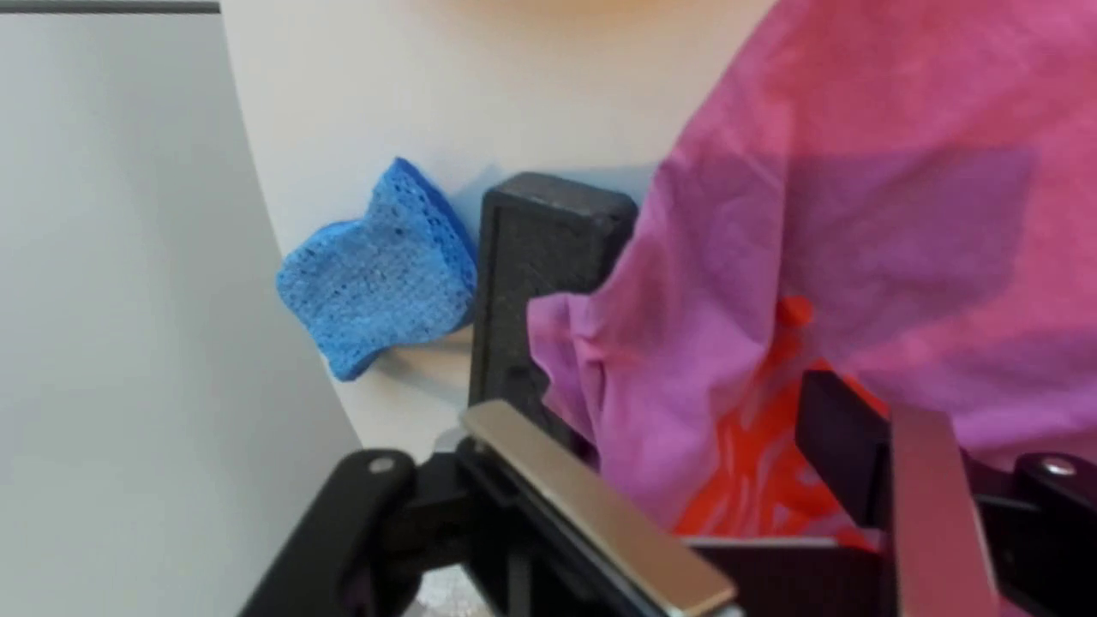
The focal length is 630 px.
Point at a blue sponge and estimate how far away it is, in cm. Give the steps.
Location: (379, 277)
Edge pixels: (345, 222), (427, 341)
Size in the image = √((427 - 345)² + (341 - 222)²) = 145 px
Actual size ≈ 6.3 cm
Depth = focal length · actual size / size in the image = 630 · 6.3 / 145 = 27.4 cm
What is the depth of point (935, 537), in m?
0.09
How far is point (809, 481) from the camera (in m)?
0.18
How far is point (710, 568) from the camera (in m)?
0.08
